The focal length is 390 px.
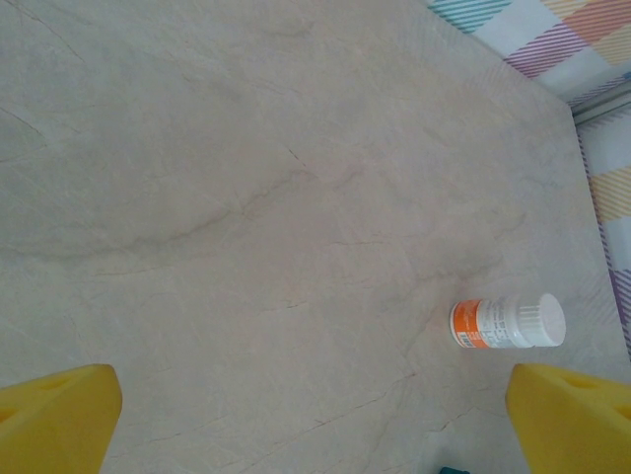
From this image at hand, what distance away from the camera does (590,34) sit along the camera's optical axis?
1.790ft

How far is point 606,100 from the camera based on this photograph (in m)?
0.675

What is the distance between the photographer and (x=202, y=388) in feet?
0.718

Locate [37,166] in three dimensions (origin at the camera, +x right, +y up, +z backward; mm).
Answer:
(-141, 37, -199)

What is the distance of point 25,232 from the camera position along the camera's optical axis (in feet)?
0.621

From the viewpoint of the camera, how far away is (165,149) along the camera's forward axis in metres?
0.241

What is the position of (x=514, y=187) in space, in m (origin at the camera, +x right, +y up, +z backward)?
(0.262, 0.066, -0.494)

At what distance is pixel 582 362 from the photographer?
19.13 inches

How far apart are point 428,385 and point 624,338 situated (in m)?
0.463

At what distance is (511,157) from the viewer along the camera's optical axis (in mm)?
508

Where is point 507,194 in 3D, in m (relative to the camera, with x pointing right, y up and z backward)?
(0.245, 0.055, -0.479)

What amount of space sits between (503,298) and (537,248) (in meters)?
0.213

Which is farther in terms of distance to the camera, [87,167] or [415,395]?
[415,395]

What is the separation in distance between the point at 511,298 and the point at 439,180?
141 millimetres

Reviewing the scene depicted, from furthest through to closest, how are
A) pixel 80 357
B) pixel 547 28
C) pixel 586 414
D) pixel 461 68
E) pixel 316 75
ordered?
pixel 547 28, pixel 461 68, pixel 316 75, pixel 80 357, pixel 586 414

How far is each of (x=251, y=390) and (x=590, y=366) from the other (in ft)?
1.582

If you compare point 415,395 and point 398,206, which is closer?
point 415,395

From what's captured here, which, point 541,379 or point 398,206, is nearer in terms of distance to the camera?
point 541,379

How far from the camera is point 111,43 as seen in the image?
237 mm

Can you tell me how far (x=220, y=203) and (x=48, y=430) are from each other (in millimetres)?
192

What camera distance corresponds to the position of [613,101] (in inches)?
26.38

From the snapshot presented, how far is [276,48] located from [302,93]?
41 millimetres

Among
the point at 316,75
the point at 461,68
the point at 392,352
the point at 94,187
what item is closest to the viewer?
the point at 94,187
